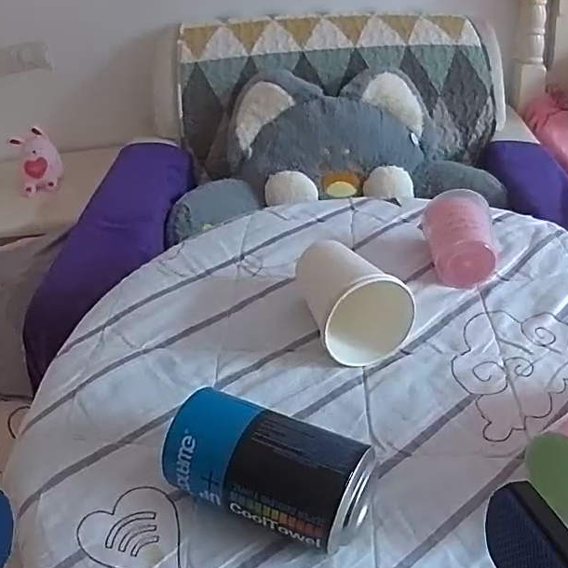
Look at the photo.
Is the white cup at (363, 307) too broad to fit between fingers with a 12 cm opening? no
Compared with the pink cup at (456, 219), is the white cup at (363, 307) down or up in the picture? down
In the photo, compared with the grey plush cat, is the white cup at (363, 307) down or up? down
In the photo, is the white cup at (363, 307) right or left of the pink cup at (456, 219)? left
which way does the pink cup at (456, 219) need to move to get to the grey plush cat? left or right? left
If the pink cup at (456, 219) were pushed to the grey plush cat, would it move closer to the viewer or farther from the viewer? farther
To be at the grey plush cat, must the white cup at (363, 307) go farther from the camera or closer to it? farther
